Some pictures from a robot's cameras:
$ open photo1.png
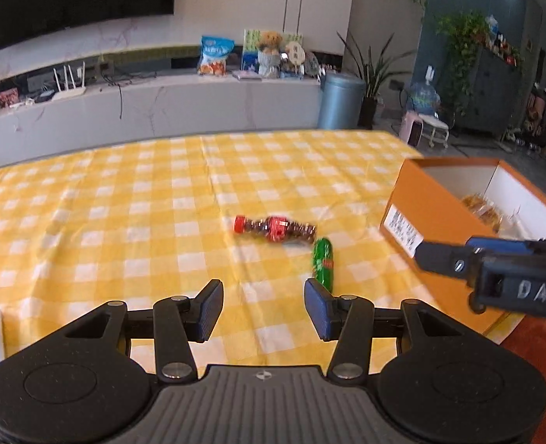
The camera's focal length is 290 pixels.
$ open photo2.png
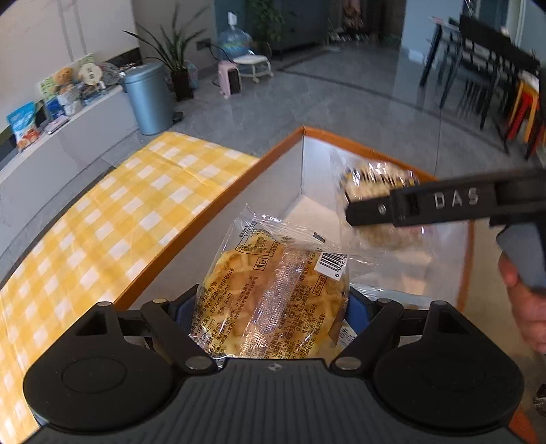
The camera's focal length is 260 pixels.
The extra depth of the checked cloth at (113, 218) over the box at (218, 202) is 13.5 centimeters.
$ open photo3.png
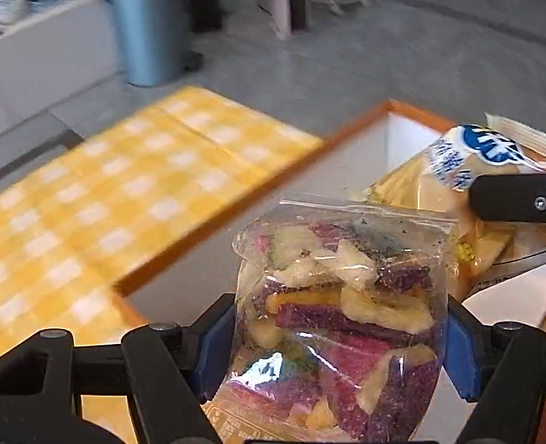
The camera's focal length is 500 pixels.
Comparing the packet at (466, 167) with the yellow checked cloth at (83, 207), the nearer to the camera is the packet.
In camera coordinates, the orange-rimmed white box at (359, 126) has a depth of 39.6 centimeters.
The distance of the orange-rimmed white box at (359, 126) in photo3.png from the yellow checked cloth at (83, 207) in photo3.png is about 30.2 centimeters.
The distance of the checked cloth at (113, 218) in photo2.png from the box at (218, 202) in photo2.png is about 24.1 centimeters.
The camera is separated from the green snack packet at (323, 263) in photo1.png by 30.2 centimeters.
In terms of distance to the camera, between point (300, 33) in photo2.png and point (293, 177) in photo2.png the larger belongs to point (300, 33) in photo2.png.
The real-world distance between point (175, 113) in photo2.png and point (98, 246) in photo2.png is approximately 132.3 centimeters.
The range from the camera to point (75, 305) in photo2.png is 24.2 centimeters.
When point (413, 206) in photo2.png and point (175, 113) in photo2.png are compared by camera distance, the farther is point (175, 113) in photo2.png.
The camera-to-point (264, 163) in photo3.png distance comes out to 54.3 centimeters.
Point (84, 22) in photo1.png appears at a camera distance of 101.8 centimeters.
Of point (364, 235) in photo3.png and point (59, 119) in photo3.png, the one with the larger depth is point (59, 119) in photo3.png.
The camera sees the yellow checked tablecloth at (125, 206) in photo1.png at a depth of 37.0 centimeters.
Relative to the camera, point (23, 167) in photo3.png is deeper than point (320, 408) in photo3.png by 121.4 centimeters.
